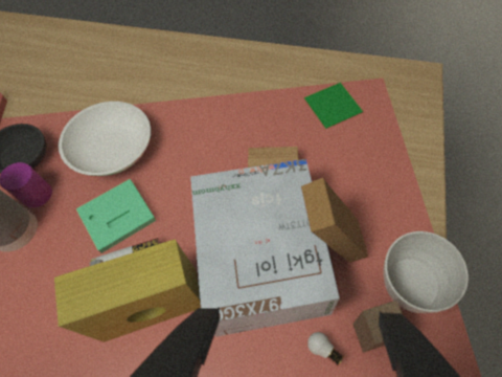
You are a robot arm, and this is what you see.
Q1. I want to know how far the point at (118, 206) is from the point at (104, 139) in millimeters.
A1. 95

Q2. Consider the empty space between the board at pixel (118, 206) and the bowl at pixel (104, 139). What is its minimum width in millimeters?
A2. 11

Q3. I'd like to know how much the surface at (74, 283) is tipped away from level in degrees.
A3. 0

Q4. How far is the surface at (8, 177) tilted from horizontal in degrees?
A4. 0

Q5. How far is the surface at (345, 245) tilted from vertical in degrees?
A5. 0

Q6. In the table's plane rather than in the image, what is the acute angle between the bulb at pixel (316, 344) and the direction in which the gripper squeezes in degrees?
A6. 36

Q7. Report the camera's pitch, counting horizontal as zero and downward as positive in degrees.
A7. 62

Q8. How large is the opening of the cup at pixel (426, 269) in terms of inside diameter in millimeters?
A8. 68

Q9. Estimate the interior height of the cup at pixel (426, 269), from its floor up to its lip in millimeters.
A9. 46

